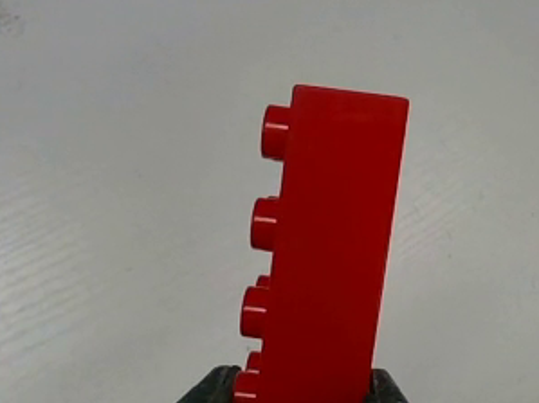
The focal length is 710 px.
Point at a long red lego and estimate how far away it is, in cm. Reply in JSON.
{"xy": [336, 141], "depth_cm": 11.3}
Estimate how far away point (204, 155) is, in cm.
30.8
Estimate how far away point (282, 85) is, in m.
0.32
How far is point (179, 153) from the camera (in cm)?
30.5
